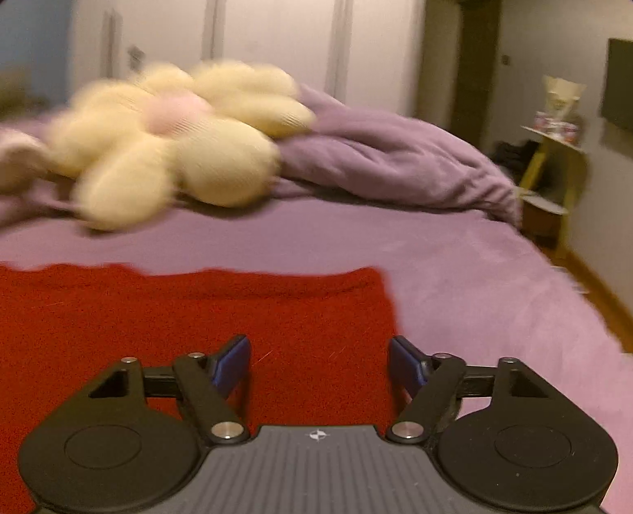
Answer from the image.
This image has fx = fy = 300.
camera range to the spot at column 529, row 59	160.2 centimeters.
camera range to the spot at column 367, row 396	15.4 centimeters.
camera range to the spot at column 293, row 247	36.8 centimeters.
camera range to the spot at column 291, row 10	139.8 centimeters.
